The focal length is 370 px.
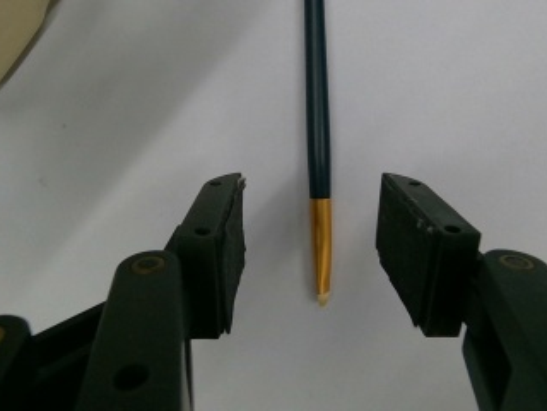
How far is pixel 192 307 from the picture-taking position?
3.09 inches

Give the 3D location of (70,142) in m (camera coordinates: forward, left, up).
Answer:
(0.135, 0.072, 0.022)

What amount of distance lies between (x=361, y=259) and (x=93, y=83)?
4.56 inches

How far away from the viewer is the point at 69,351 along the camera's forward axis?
0.07 metres

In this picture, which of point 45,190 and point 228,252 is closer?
point 228,252

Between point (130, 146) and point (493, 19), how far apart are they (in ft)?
0.45

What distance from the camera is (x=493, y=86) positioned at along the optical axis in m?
0.13

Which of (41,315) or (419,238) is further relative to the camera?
(41,315)

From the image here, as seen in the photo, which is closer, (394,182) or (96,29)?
(394,182)

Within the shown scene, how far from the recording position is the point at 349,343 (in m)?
0.15

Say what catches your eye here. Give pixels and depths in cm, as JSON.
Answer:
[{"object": "ferrule", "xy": [320, 238], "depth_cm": 13.4}]

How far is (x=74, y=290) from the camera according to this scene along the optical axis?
0.14 metres

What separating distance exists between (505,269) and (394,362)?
0.09 m

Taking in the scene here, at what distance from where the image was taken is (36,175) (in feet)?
0.45

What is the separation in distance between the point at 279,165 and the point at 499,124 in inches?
3.25

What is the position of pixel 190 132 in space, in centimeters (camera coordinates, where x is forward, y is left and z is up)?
(13.4, 2.9, 2.6)

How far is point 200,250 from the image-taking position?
7.5 centimetres

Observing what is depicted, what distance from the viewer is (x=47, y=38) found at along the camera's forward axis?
5.10 inches
